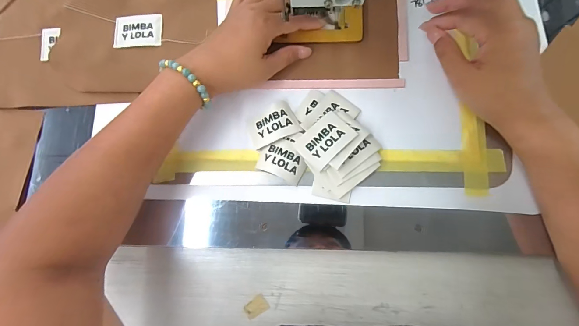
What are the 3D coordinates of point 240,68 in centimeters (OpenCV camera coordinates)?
(-4.9, -9.4, 29.4)

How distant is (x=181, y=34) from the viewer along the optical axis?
35.7 centimetres

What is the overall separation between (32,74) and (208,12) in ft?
0.727

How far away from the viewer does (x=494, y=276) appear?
304mm

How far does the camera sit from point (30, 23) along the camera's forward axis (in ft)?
1.204

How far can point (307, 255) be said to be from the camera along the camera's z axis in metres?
0.320

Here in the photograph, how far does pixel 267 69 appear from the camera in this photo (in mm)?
313

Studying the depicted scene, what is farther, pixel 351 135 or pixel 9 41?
pixel 9 41

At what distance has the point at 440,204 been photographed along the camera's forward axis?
1.016 ft

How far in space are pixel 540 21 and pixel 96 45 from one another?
511 mm

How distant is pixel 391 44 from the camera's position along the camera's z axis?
13.22 inches

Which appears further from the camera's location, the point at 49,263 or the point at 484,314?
the point at 484,314

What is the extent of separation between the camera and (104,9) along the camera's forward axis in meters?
0.361

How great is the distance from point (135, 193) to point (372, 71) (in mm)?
278

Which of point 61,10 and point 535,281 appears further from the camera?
point 61,10

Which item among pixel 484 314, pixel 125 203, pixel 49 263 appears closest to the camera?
pixel 49 263

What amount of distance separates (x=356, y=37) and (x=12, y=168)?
428 millimetres

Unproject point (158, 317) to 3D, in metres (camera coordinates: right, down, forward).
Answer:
(-0.142, 0.169, 0.321)

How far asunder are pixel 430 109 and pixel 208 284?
1.015 ft

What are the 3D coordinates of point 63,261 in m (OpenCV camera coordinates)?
(-0.178, 0.077, 0.232)

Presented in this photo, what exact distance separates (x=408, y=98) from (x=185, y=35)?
0.894 ft

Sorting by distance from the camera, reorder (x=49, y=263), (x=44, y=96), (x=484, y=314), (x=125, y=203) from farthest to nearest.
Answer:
1. (x=44, y=96)
2. (x=484, y=314)
3. (x=125, y=203)
4. (x=49, y=263)

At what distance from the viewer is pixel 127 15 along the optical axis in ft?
1.184
